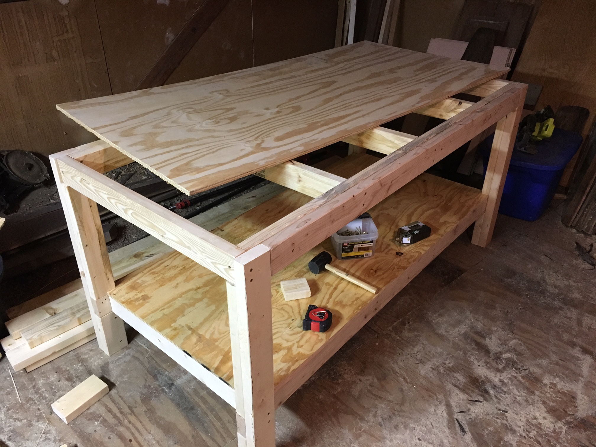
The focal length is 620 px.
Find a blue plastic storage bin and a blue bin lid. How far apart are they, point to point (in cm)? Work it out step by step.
Blue plastic storage bin: at (534, 174), depth ~ 334.4 cm
Blue bin lid: at (546, 153), depth ~ 332.2 cm
Offset in the image plane ~ 12.4 cm
Depth offset = 334.4 - 332.2 = 2.2 cm
Straight-line distance = sqrt(offset in the image plane**2 + depth offset**2) = sqrt(12.4**2 + 2.2**2) = 12.6 cm
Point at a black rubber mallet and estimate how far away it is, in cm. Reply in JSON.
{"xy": [326, 265], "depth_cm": 259.2}
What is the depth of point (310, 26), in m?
4.204
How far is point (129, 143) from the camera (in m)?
2.050
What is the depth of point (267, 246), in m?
1.737
